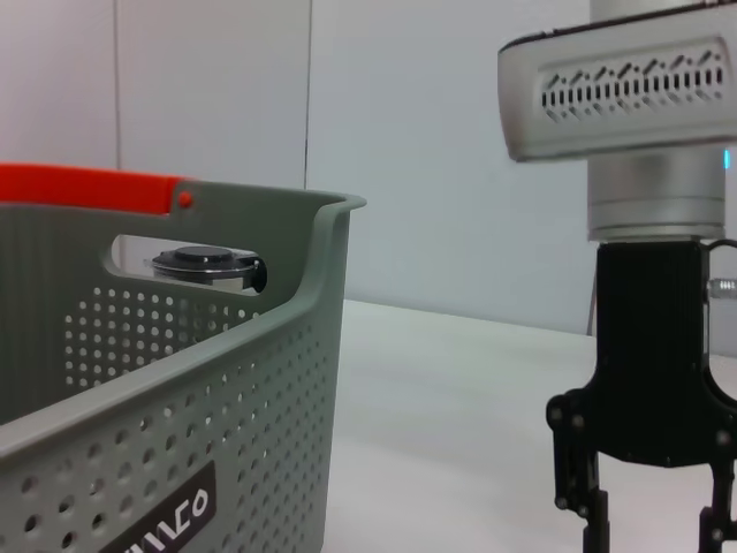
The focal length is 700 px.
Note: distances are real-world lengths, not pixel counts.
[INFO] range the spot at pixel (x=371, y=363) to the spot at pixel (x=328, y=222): 42 cm
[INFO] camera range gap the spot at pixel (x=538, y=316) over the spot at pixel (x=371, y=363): 17 cm
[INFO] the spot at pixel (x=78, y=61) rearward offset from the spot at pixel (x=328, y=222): 25 cm
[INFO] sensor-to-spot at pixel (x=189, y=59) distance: 90 cm
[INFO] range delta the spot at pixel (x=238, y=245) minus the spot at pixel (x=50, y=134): -12 cm
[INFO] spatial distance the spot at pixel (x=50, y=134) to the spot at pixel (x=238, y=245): 22 cm
